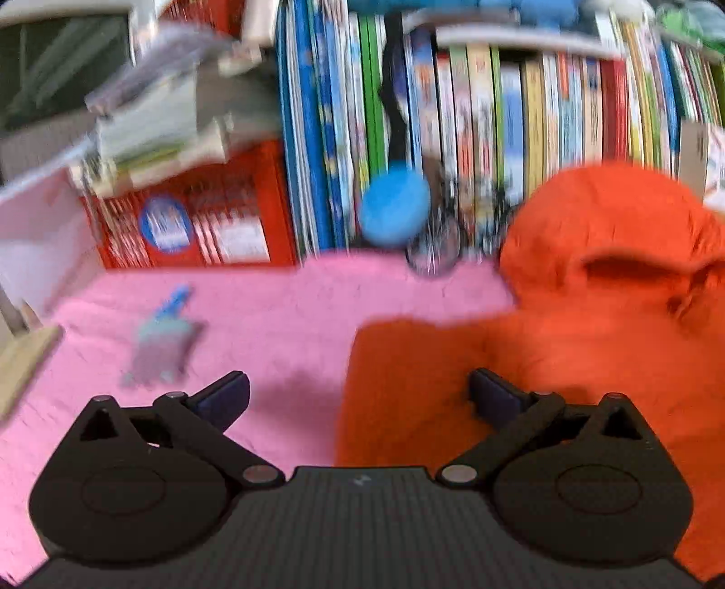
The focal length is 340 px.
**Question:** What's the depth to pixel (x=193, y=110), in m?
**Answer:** ~0.233 m

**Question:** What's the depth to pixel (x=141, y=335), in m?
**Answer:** ~0.229 m

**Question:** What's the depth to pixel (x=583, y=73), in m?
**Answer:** ~0.230 m

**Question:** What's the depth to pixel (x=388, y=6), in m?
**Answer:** ~0.241 m

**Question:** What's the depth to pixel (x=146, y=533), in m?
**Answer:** ~0.036 m

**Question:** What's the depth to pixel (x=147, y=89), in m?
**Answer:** ~0.243 m

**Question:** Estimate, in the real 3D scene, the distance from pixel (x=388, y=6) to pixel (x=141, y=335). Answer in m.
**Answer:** ~0.373 m

